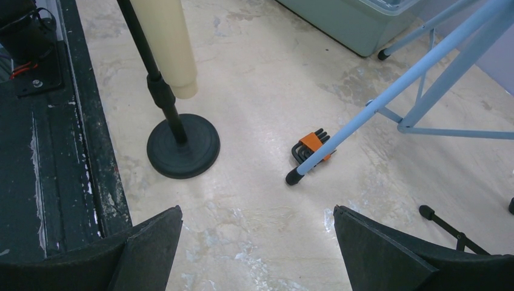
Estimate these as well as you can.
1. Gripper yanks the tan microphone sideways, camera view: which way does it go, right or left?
Right
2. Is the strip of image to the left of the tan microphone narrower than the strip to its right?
Yes
